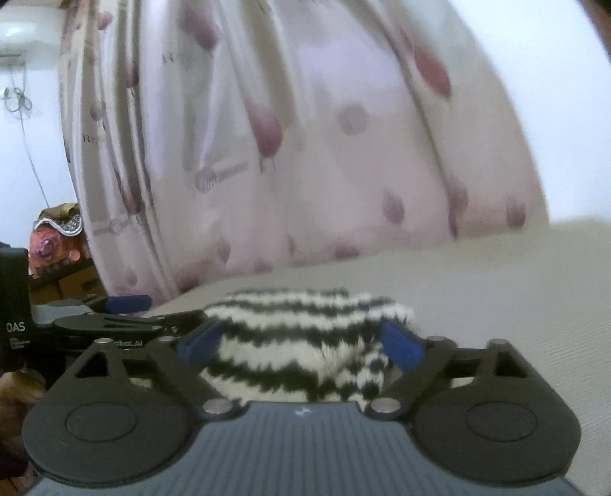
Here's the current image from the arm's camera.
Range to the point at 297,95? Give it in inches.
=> Around 24.0 in.
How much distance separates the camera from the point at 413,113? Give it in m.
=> Around 0.558 m.
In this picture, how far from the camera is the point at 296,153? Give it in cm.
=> Around 64.6 cm.
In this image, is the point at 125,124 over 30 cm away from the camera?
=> Yes.
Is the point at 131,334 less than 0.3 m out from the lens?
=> Yes.
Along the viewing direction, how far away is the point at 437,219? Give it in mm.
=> Around 614 mm.
